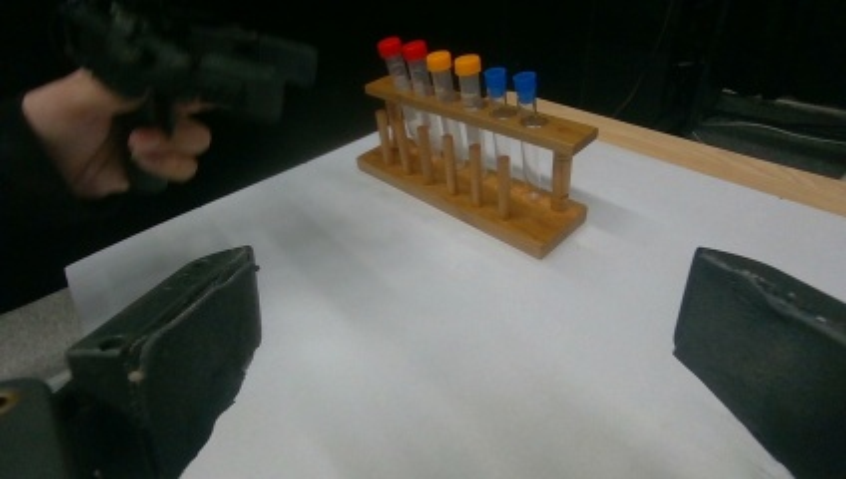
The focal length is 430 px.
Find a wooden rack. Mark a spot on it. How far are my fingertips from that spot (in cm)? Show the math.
Where the fingertips would meet: at (456, 272), depth ≈ 11.2 cm
Wooden rack: at (483, 198), depth ≈ 38.6 cm
Forward = object depth - fingertip depth = 38.6 - 11.2 = 27.4 cm
Right of the fingertips ≈ 4.7 cm
Down from the fingertips ≈ -4.5 cm
Total distance = √(forward² + right² + down²) = √(27.4² + 4.7² + (-4.5)²) = 28.2 cm
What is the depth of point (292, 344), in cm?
30.1
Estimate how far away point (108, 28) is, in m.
0.224
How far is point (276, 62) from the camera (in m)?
0.300
